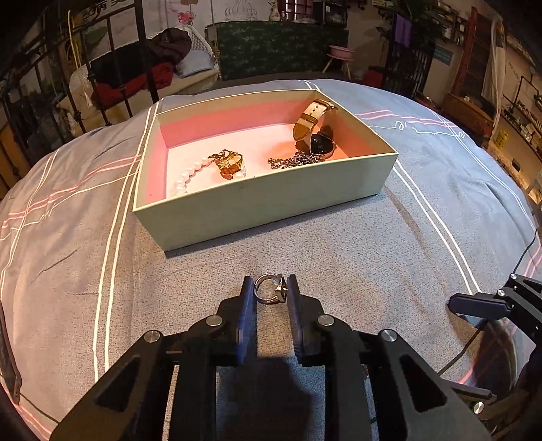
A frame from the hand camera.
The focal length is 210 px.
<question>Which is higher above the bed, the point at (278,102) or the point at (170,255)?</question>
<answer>The point at (278,102)</answer>
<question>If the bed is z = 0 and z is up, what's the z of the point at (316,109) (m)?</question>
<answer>0.054 m</answer>
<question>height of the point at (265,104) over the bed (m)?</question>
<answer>0.036 m</answer>
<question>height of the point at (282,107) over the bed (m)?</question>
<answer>0.030 m</answer>
